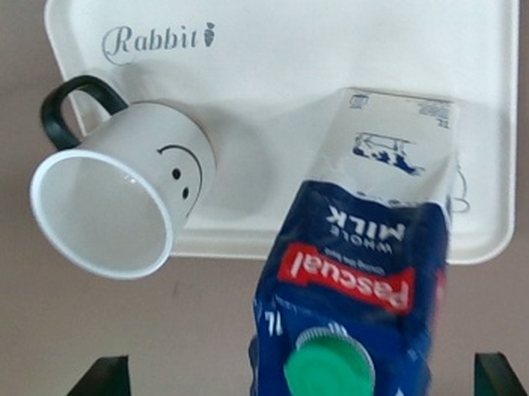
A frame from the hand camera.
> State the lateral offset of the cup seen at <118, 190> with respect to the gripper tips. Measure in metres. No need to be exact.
left 0.14 metres
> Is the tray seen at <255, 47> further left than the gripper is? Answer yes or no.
yes
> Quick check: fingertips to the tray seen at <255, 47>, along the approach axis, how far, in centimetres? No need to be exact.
23 centimetres
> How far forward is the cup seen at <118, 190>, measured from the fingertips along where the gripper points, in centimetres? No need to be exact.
24 centimetres
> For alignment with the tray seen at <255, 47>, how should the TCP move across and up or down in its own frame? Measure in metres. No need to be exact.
left 0.04 metres; up 0.10 metres
